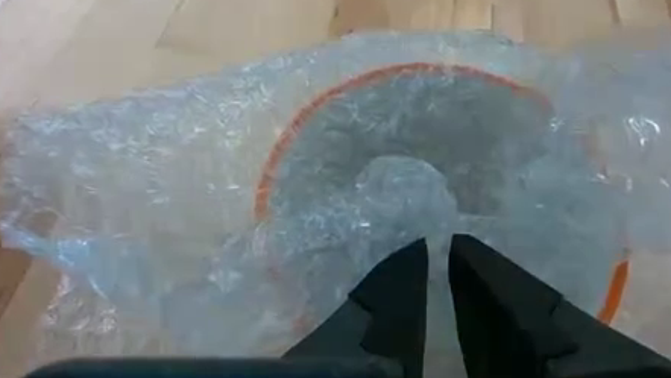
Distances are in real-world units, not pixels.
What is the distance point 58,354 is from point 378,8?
24.0cm

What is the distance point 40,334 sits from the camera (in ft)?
0.66

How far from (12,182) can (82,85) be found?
0.07 m

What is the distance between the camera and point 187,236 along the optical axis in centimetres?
20.8

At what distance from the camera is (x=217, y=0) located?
30.0 cm

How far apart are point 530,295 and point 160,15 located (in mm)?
281

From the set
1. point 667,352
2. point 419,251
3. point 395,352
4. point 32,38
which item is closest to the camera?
point 395,352

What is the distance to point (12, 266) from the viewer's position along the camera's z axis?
216 millimetres

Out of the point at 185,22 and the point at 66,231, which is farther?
the point at 185,22

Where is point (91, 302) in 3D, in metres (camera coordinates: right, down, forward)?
(-0.093, 0.044, 0.203)

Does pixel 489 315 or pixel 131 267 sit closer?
pixel 489 315

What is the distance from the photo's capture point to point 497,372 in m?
0.07

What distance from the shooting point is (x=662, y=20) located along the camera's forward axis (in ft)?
0.99

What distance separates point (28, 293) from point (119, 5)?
0.17m

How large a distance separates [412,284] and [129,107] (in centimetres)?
19.0

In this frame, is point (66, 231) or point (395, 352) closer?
point (395, 352)

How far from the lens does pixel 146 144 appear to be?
0.22m

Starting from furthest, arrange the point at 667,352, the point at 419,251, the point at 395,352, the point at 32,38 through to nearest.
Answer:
the point at 32,38, the point at 667,352, the point at 419,251, the point at 395,352

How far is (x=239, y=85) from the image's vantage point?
236mm

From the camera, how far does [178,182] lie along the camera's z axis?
0.22 m

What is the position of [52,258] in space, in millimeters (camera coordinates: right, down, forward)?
(-111, 27, 210)

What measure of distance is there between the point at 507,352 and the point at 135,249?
0.565 feet

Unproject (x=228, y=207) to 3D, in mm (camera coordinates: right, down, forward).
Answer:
(-44, 7, 212)
